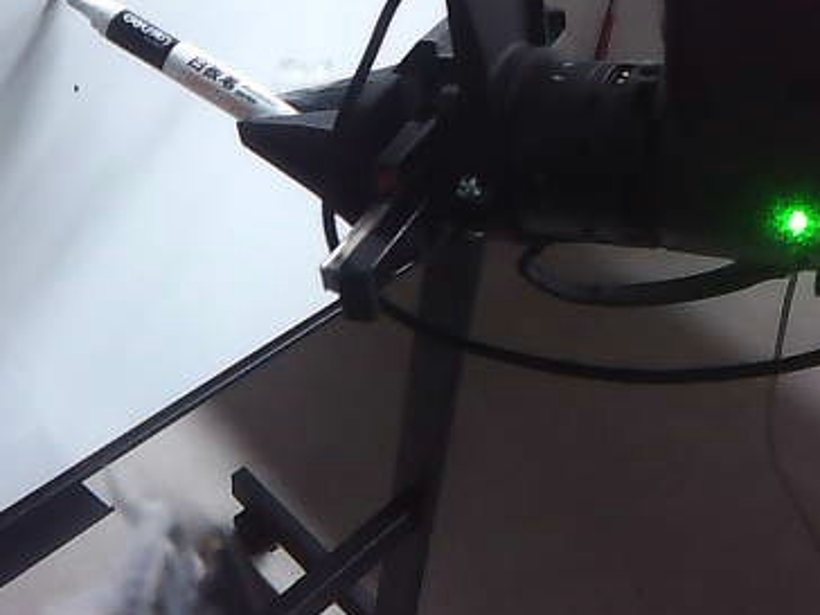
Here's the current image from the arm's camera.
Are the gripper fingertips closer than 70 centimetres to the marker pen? yes
